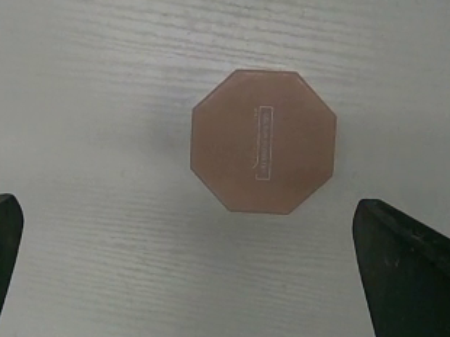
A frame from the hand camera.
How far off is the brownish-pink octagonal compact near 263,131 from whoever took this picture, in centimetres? I'd say 24.6 centimetres.
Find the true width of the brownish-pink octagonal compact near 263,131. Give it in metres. 0.061 metres wide.
